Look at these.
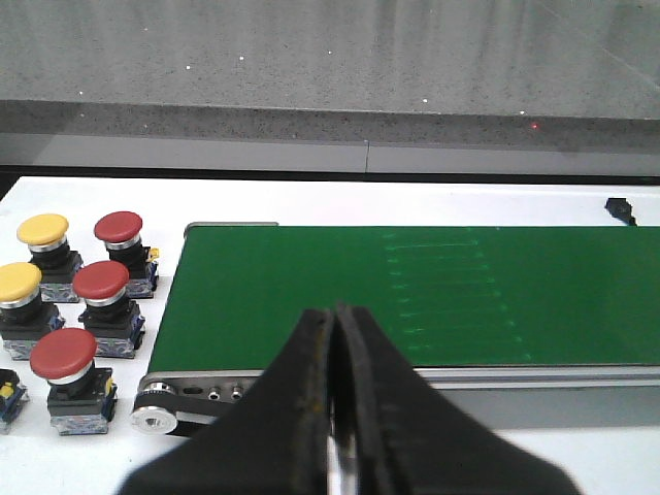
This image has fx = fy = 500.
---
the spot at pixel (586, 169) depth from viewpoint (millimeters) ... 634
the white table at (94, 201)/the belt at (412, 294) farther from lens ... white table
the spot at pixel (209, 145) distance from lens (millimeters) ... 592
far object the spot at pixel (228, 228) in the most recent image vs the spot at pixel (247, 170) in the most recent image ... spot at pixel (247, 170) in the most recent image
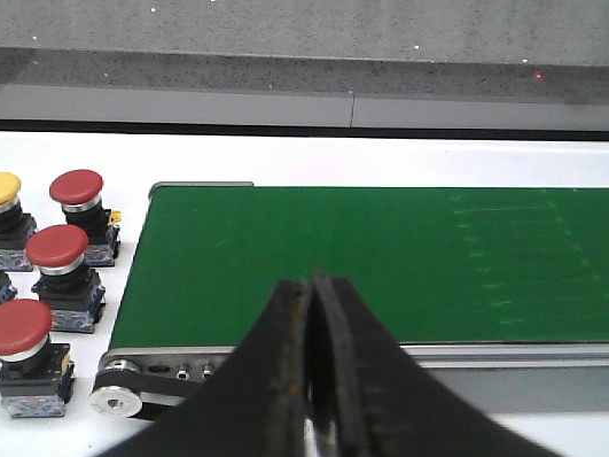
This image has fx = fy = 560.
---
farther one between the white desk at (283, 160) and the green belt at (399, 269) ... white desk
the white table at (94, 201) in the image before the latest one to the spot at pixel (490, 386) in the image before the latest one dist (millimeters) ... 458
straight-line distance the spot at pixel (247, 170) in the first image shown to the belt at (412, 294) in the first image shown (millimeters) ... 315
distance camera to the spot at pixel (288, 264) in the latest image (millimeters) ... 376
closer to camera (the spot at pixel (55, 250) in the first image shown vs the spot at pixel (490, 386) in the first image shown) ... spot at pixel (490, 386) in the first image shown
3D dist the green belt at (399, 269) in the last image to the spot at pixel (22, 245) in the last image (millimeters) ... 287
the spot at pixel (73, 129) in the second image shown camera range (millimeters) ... 613
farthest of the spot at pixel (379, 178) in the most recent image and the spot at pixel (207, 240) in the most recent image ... spot at pixel (379, 178) in the most recent image
